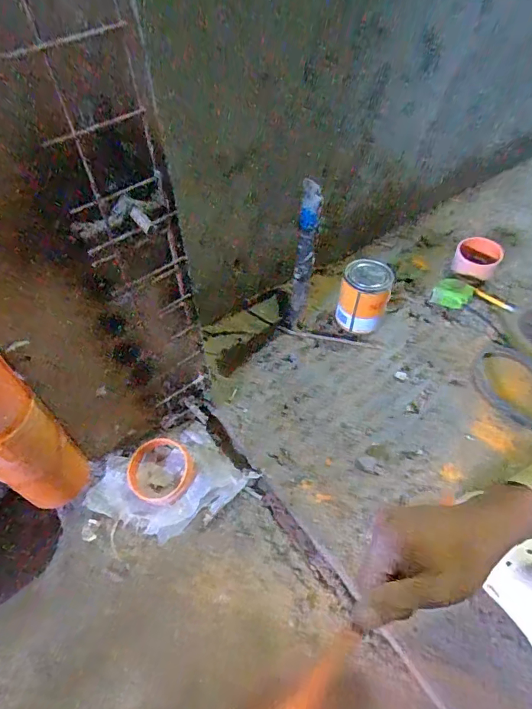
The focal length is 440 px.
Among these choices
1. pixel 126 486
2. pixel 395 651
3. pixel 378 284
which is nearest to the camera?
pixel 395 651

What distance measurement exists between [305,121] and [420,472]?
47.8 cm

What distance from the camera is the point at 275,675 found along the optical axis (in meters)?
0.512

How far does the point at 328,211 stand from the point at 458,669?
591 mm

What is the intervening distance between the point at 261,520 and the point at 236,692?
0.192 metres

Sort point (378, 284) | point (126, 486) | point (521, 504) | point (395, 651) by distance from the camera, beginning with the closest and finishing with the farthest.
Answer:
point (395, 651), point (521, 504), point (126, 486), point (378, 284)

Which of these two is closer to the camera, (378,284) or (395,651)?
(395,651)

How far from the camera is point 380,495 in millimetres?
614

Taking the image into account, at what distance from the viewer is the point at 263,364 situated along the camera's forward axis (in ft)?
2.420

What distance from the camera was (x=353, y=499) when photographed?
24.10 inches

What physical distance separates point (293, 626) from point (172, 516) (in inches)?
8.40

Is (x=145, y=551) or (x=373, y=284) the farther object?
(x=373, y=284)

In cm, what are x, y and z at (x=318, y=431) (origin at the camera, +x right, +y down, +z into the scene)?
(8.1, 11.8, 67.4)

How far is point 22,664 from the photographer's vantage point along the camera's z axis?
1.712ft

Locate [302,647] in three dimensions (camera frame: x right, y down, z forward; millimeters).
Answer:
(44, 351, 526)

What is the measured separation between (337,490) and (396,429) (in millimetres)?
137

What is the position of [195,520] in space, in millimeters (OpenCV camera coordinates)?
(-100, 235, 619)

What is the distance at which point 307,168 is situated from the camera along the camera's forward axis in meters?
0.544

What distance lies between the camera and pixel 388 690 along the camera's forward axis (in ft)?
1.644

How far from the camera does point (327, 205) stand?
61.4cm

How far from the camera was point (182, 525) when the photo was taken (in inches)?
24.32

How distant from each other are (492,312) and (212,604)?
2.140ft
